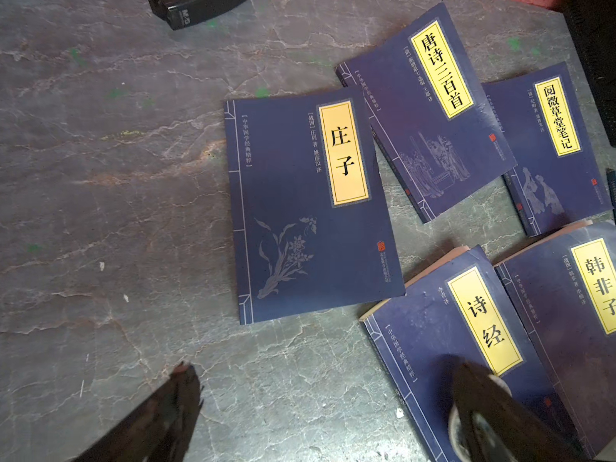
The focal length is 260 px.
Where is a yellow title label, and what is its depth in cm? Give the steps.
Location: (428, 41)
Edges: (427, 76), (456, 63)
Size in pixels = sqrt((456 - 427)**2 + (76 - 63)**2) = 32 px
True size ~ 3.3 cm
Distance = focal length * true size / size in pixels = 260 * 3.3 / 32 = 26.8 cm
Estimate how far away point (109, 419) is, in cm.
17.4
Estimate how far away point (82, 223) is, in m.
0.20
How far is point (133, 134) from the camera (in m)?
0.22
